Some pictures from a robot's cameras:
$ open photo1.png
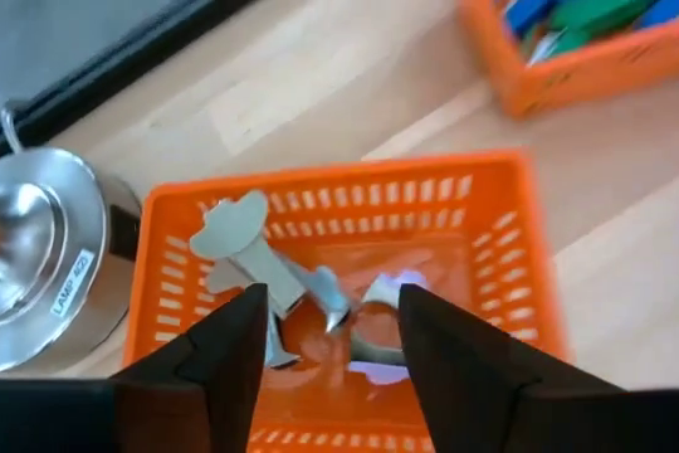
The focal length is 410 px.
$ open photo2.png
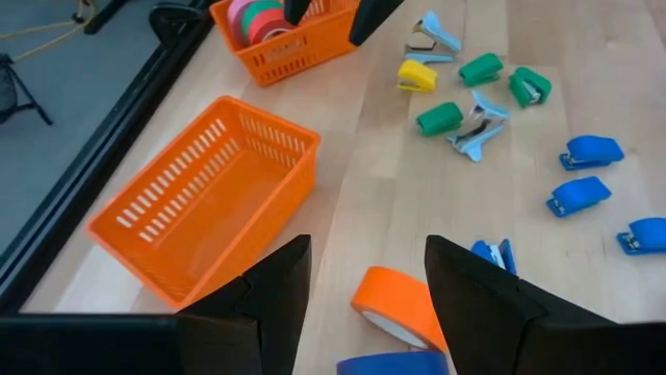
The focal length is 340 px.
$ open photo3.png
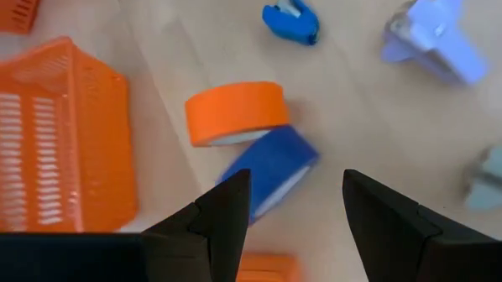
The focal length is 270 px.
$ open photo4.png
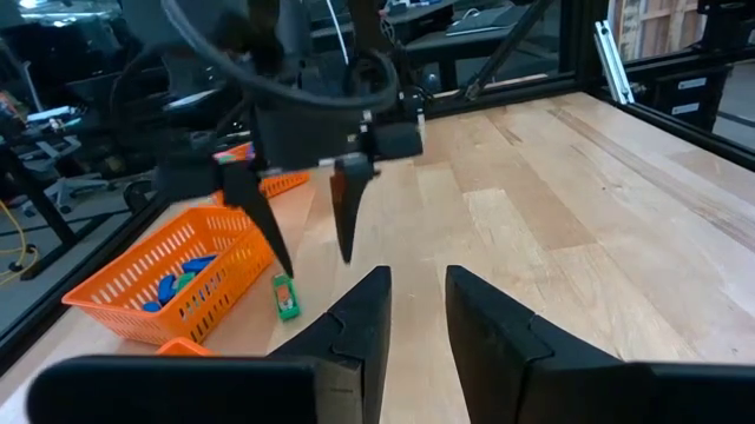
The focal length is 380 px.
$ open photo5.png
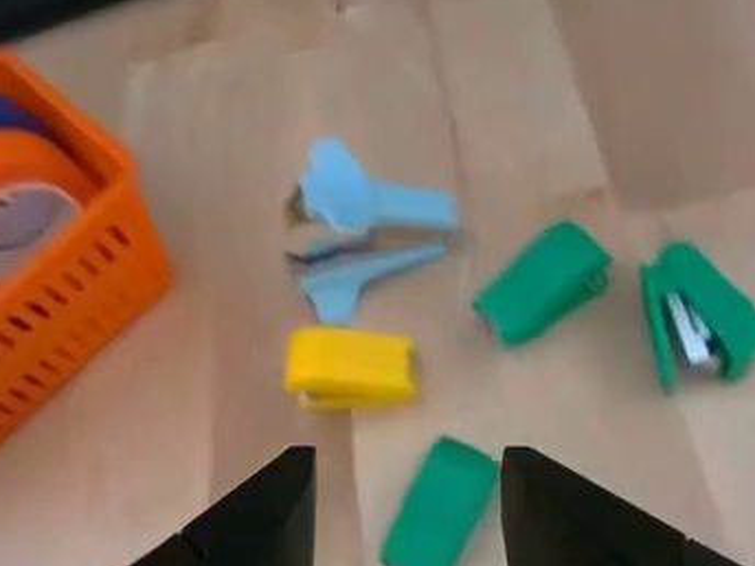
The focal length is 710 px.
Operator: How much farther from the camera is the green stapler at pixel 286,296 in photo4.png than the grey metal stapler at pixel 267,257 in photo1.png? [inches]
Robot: 6.1 inches.
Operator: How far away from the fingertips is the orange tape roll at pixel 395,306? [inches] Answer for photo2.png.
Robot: 3.3 inches.
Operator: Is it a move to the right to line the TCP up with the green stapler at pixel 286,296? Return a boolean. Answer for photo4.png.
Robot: False
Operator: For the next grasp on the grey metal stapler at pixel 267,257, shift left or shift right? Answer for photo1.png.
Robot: Left.
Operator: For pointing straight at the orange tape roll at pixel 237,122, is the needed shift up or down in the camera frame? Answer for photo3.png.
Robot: Up.
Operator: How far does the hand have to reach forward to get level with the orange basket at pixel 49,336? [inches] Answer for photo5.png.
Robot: 5.1 inches.
